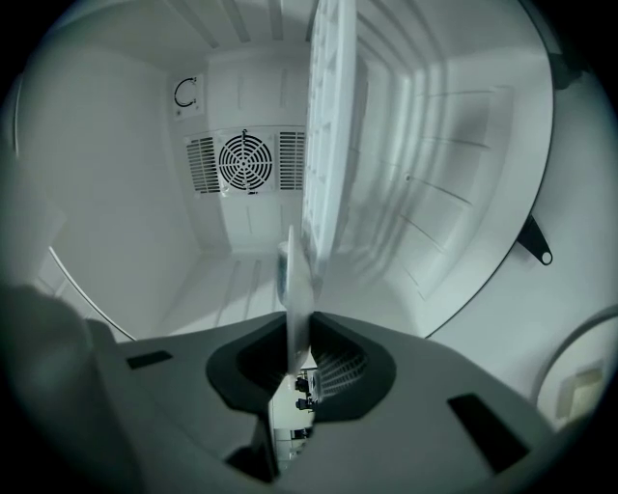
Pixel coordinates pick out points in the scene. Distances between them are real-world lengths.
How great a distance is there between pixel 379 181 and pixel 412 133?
0.320ft

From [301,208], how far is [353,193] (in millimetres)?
97

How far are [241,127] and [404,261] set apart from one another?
326mm

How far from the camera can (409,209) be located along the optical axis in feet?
0.650

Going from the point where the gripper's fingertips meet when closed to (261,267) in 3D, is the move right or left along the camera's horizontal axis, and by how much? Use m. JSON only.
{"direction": "left", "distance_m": 0.081}

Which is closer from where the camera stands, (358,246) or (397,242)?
(397,242)

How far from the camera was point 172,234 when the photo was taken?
0.634 feet

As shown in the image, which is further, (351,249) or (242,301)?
(351,249)

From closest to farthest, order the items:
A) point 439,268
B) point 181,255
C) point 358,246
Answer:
point 439,268 → point 181,255 → point 358,246

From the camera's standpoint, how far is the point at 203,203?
0.220m

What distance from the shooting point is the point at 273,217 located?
255 millimetres

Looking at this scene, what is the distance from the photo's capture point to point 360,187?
0.239 m

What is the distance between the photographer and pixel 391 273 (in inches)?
9.74

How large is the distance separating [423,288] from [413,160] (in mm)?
193

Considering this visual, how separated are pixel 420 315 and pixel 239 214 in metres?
0.339

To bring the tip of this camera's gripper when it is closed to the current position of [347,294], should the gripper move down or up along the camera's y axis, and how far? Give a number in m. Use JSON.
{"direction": "down", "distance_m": 0.031}

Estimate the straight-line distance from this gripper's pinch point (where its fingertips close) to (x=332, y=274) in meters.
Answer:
0.164

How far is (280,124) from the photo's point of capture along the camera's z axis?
17.1 cm

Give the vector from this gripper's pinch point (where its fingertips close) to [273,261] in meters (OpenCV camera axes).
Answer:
(-0.060, -0.017, 0.172)

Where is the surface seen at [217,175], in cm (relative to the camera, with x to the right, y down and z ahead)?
(-14.3, -10.9, 19.8)

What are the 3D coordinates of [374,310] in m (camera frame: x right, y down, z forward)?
(0.103, 0.104, 0.204)

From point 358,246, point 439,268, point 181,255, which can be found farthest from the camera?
point 358,246

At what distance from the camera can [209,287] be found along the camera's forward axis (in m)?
0.215

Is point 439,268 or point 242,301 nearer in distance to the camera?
point 439,268

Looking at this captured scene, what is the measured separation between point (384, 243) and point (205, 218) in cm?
34.6

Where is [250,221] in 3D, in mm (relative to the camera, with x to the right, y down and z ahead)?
(-104, -40, 253)

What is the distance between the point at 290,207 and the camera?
248mm
